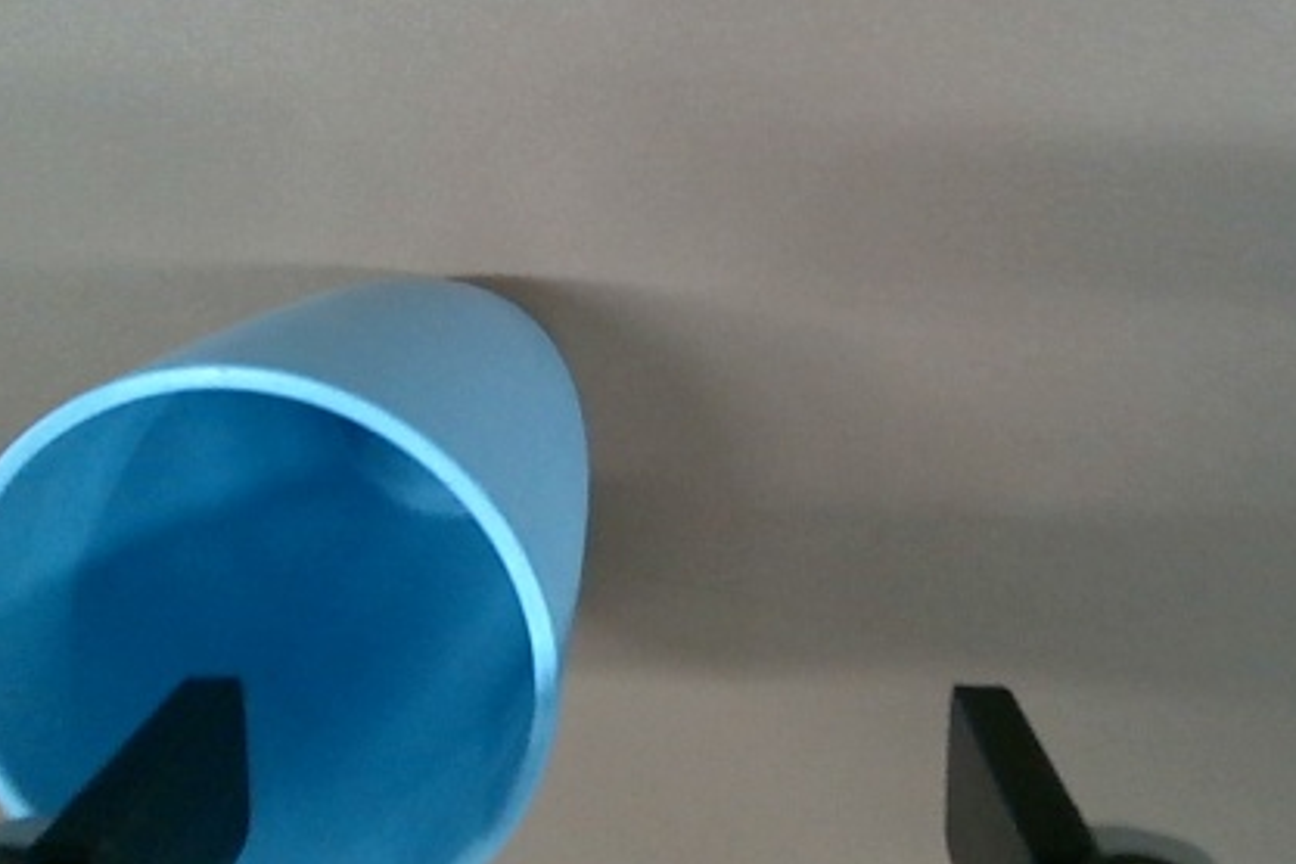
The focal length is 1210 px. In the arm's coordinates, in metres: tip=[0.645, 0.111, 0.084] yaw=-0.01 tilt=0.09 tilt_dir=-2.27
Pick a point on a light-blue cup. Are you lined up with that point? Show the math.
Light-blue cup: at (324, 505)
Where the gripper would land: (656, 481)
Gap right in the image ≈ -0.066 m
Gap up in the image ≈ -0.001 m
Image right, in the arm's axes = (cos(yaw), sin(yaw)) = (cos(-0.01), sin(-0.01)) = (1.000, -0.010)
Image up, in the arm's axes = (-sin(yaw), cos(yaw)) = (0.010, 1.000)
Move = gap right · image right + gap up · image up = -0.066 · (1.000, -0.010) + (-0.001) · (0.010, 1.000) = (-0.066, 0.000) m
Target = tip + move = (0.645, 0.111) + (-0.066, 0.000) = (0.579, 0.111) m
Length of the move = √((-0.066)² + 0.000²) = 0.066 m
Lined up (within 0.02 m)? 0.066 ≥ 0.02, so no
